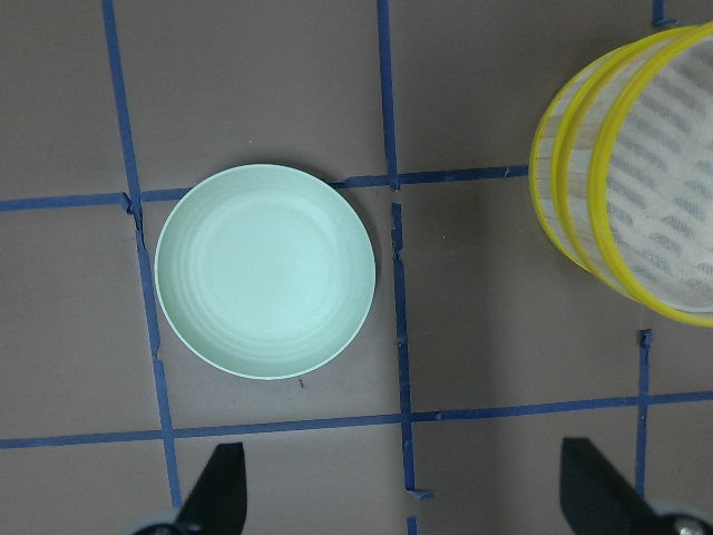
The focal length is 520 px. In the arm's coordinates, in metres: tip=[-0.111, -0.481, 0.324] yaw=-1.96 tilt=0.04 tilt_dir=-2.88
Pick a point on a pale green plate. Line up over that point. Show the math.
Pale green plate: pixel (265, 270)
Where the gripper would land: (367, 282)
Gap right in the picture ≈ -0.096 m
Gap up in the picture ≈ 0.012 m
Picture right, in the arm's axes = (cos(yaw), sin(yaw)) = (cos(-1.96), sin(-1.96)) = (-0.379, -0.925)
Picture up, in the arm's axes = (-sin(yaw), cos(yaw)) = (0.925, -0.379)
Move = gap right × picture right + gap up × picture up = -0.096 × (-0.379, -0.925) + 0.012 × (0.925, -0.379) = (0.047, 0.084) m
Goal = tip + move = (-0.111, -0.481) + (0.047, 0.084) = (-0.064, -0.397) m
Distance to move = √(0.047² + 0.084²) = 0.096 m
Lined up before the move (within 0.02 m)? 0.096 ≥ 0.02, so no
